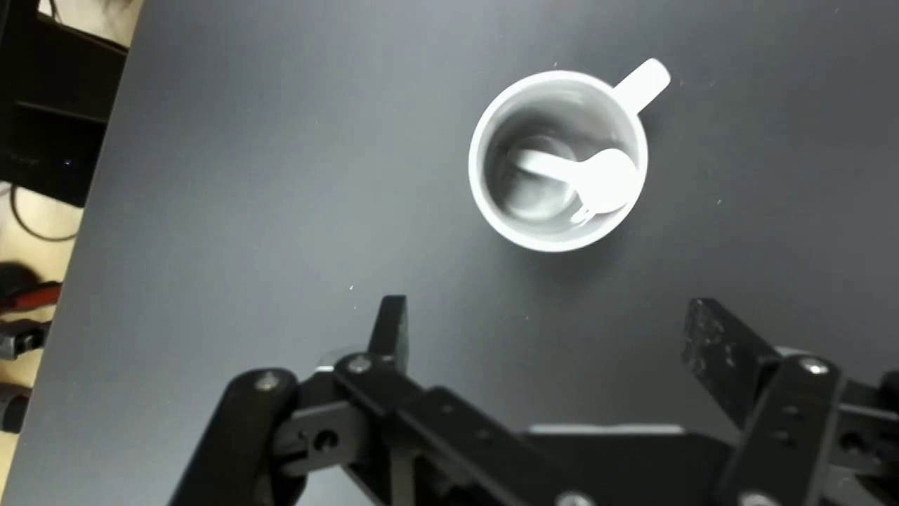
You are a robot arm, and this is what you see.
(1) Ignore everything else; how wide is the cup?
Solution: 8.4 centimeters.
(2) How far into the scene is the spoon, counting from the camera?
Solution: 25.7 centimeters.
